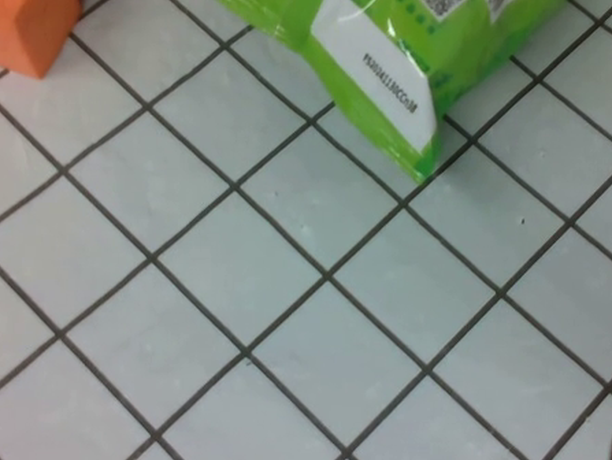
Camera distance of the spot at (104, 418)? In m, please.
It's roughly 0.262m from the lens.
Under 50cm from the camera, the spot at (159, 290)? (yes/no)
yes
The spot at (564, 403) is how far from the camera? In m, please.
I'd say 0.267m.
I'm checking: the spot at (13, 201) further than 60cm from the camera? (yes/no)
no
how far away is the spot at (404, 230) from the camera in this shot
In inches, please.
Its depth is about 11.4in.
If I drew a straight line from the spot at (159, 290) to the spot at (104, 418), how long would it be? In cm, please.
approx 4.5cm
